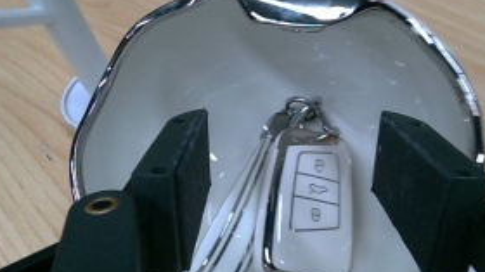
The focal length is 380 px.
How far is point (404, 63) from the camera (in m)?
0.130
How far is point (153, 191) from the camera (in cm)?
7.3
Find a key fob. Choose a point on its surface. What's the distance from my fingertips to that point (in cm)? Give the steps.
Where the fingertips would meet: at (292, 149), depth ≈ 11.2 cm
Key fob: at (302, 243), depth ≈ 14.1 cm
Ahead = object depth - fingertip depth = 14.1 - 11.2 = 2.9 cm
Right of the fingertips ≈ 0.6 cm
Down from the fingertips ≈ 3.7 cm
Distance = √(ahead² + right² + down²) = √(2.9² + 0.6² + 3.7²) = 4.7 cm
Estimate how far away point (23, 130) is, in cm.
24.3
